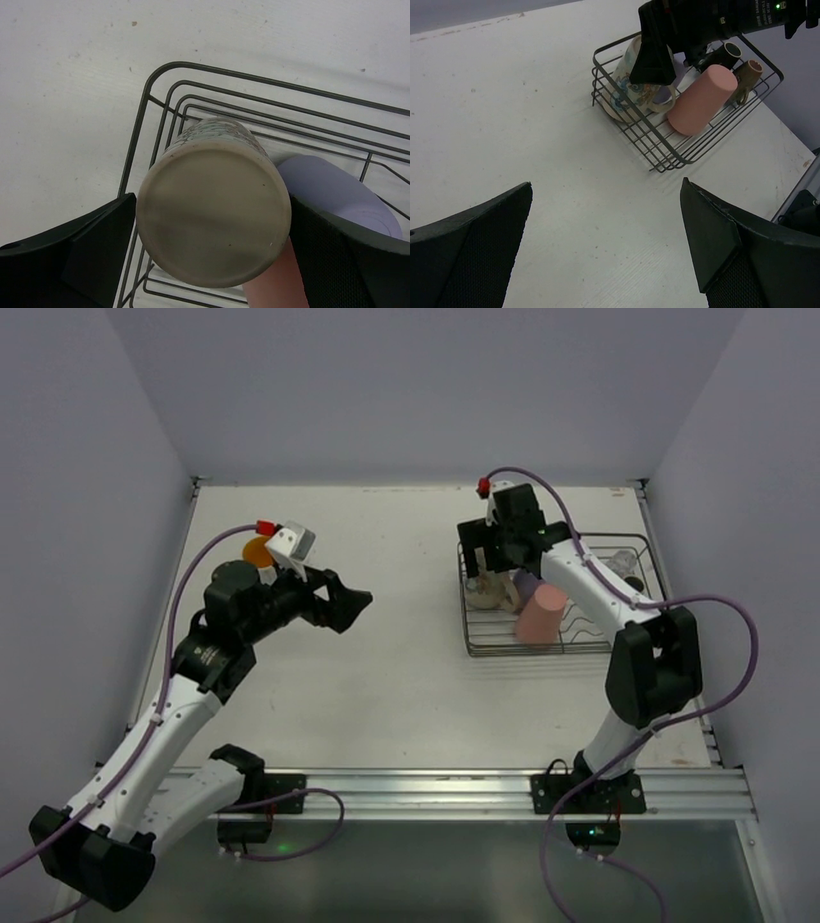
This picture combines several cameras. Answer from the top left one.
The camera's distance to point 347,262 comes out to 0.078 m.
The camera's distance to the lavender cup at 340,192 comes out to 0.162 m.
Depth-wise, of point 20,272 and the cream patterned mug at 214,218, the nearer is point 20,272.
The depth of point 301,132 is 0.268 m.
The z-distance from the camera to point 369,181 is 0.275 m.
